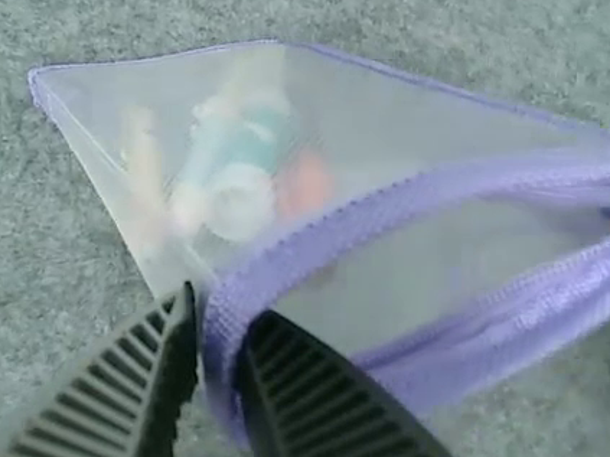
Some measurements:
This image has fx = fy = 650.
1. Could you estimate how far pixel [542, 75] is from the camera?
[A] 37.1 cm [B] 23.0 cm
A
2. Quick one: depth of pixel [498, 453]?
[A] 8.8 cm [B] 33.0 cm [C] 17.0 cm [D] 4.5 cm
B
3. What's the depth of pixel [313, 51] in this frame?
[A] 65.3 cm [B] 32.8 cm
B
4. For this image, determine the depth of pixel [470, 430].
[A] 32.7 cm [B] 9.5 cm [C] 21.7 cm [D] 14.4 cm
A
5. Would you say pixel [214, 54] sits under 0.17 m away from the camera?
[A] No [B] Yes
A
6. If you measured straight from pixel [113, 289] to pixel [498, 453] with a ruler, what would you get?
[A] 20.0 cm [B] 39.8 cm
A
